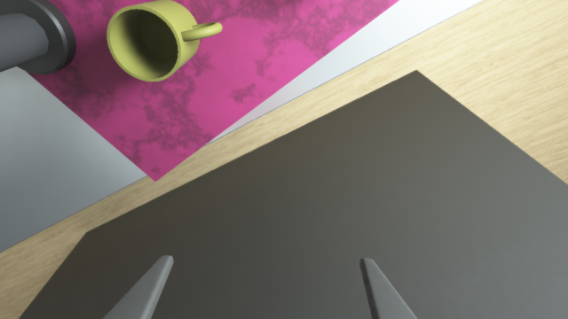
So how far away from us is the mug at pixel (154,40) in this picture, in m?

0.377 meters, roughly.

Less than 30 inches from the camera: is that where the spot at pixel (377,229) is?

Yep

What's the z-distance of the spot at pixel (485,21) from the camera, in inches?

39.2 inches or so.

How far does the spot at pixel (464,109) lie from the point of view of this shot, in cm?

It's roughly 76.9 centimeters from the lens.

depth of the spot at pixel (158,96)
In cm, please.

Around 41.7 centimeters.

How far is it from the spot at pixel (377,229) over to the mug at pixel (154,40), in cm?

That's roughly 49.7 centimeters.

